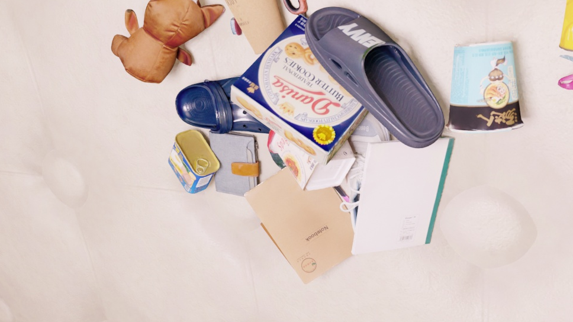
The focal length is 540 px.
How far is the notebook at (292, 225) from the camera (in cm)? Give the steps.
Opposite edges: (275, 173), (336, 265)
Actual span across the view: about 20.4 cm
Span in pixels = sqrt((336 - 275)^2 + (265 - 173)^2) = 110 px
Depth = focal length * actual span / span in pixels = 540 * 20.4 / 110 = 100.1 cm
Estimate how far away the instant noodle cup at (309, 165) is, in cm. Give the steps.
Opposite edges: (267, 146), (355, 157)
Actual span across the view: about 14.5 cm
Span in pixels = sqrt((355 - 267)^2 + (157 - 146)^2) = 89 px
Depth = focal length * actual span / span in pixels = 540 * 14.5 / 89 = 88.0 cm
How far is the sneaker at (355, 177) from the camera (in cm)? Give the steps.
Opposite edges: (368, 113), (353, 227)
Actual span across the view: about 19.4 cm
Span in pixels = sqrt((368 - 353)^2 + (227 - 113)^2) = 115 px
Depth = focal length * actual span / span in pixels = 540 * 19.4 / 115 = 91.1 cm
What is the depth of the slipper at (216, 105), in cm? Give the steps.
Opposite edges: (176, 96), (269, 131)
Actual span across the view: about 17.8 cm
Span in pixels = sqrt((269 - 176)^2 + (131 - 96)^2) = 99 px
Depth = focal length * actual span / span in pixels = 540 * 17.8 / 99 = 97.1 cm
